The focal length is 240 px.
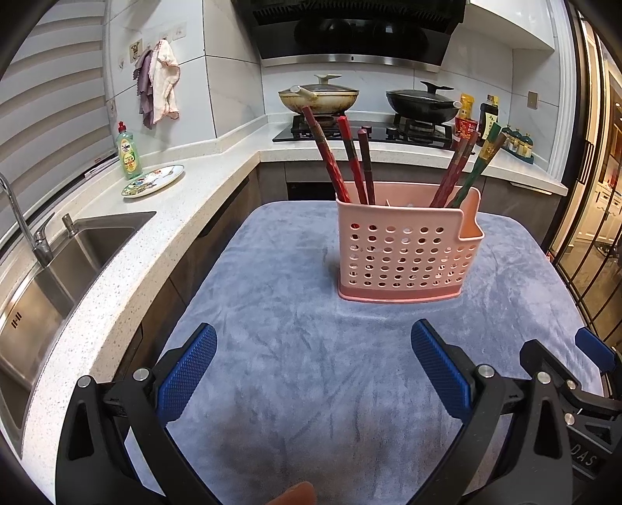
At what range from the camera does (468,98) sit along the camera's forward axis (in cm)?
87.2

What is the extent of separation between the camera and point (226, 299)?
13.01 inches

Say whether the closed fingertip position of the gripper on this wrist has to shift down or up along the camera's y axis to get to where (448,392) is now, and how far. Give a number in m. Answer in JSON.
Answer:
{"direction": "down", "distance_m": 0.018}

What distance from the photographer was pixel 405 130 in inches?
32.06

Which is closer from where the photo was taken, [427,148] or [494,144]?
[494,144]

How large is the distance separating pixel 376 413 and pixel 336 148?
0.672 meters

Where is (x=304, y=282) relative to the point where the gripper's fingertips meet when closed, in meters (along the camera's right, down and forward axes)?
(-0.011, 0.010, 0.219)

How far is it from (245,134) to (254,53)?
472 mm

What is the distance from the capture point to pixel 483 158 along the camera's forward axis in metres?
0.167

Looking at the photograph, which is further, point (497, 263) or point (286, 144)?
point (286, 144)

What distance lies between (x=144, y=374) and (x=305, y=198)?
78.3 centimetres

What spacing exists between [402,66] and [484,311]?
1206mm

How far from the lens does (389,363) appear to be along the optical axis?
0.239m

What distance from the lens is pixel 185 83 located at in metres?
0.553

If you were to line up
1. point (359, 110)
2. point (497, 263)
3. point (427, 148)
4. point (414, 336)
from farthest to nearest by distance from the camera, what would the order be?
1. point (359, 110)
2. point (427, 148)
3. point (497, 263)
4. point (414, 336)

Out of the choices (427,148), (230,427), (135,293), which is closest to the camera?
(230,427)

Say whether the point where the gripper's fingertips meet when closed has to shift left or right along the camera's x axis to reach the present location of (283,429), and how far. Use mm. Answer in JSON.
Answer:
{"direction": "left", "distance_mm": 29}

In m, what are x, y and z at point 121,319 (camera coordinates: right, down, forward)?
(-0.240, 0.085, 0.222)

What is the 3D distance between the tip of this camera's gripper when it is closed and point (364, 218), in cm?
13.9

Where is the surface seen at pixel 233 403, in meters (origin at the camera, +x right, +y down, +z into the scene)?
(-0.085, 0.164, 0.212)

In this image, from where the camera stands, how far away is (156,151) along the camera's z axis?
712mm

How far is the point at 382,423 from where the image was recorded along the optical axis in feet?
0.612

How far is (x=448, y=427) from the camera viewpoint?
0.167 m

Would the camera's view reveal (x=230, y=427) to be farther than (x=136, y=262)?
No

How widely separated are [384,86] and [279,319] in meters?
1.217

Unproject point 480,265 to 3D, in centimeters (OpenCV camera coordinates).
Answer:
(29.2, 2.4, 34.0)

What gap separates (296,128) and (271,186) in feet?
0.910
